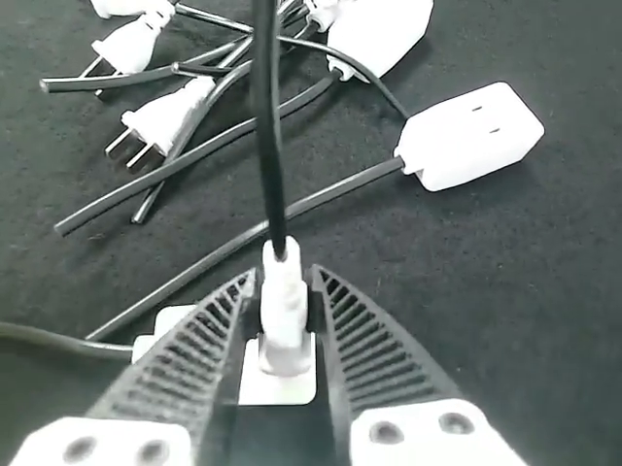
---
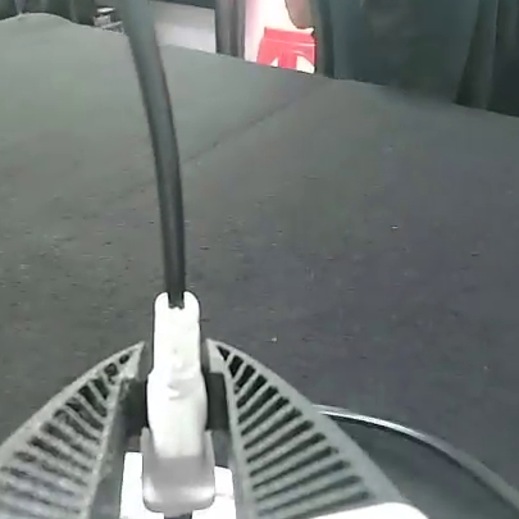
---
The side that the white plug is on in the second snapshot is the left.
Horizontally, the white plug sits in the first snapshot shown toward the left.
